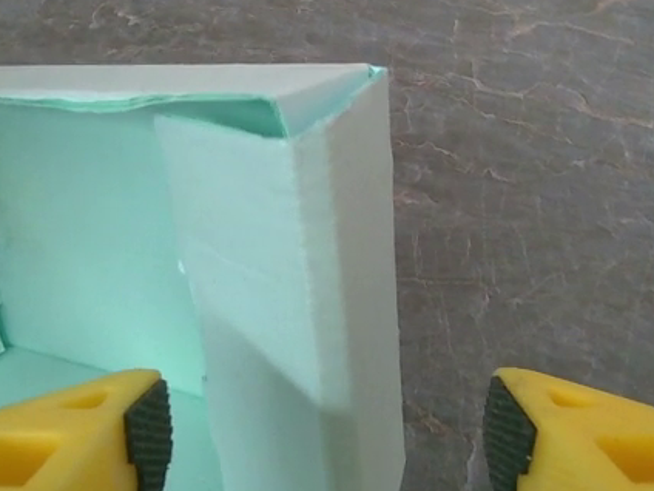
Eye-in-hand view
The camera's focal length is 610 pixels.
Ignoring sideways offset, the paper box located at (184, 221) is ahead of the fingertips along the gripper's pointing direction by 1 in.
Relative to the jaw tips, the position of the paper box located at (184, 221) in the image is higher.
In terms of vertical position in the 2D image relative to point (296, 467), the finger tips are further up.
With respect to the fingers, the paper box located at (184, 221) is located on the left.
